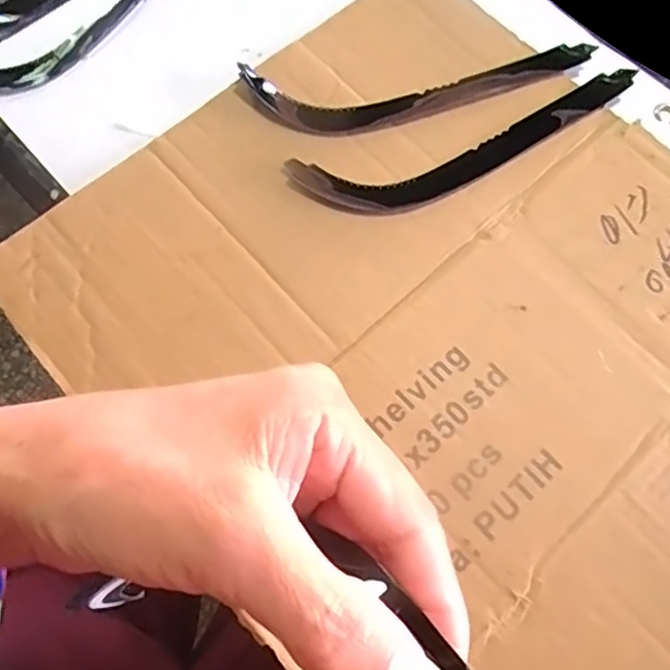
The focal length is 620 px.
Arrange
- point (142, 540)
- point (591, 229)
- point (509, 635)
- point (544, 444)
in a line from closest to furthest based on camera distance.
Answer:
1. point (142, 540)
2. point (509, 635)
3. point (544, 444)
4. point (591, 229)

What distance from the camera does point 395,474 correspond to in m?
0.154

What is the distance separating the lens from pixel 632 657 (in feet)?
0.902

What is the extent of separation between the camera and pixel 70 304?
1.068 ft

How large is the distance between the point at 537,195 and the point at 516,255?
0.041m

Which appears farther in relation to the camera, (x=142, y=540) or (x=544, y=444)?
(x=544, y=444)

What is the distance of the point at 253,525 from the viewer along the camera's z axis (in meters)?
0.128

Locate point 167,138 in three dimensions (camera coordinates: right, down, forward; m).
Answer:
(-0.098, -0.115, 0.365)

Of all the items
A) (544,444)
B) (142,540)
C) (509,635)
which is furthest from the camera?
(544,444)

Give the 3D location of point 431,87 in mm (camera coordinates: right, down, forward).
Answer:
(59, -150, 378)

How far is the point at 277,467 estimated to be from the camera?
0.146 meters

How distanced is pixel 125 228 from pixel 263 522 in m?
0.250

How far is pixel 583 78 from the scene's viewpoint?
1.251 ft

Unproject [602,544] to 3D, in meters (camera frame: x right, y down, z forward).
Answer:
(0.125, 0.098, 0.291)

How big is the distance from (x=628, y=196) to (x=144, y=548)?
330mm

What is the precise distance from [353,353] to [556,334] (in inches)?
4.22

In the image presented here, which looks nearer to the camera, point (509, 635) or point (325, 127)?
point (509, 635)

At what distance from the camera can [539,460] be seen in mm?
304

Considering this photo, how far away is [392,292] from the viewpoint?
0.332 m

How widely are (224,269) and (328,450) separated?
0.205 meters

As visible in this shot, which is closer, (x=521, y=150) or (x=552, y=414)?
(x=552, y=414)

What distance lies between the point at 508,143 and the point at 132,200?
0.717ft

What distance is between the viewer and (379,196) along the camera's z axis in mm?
353
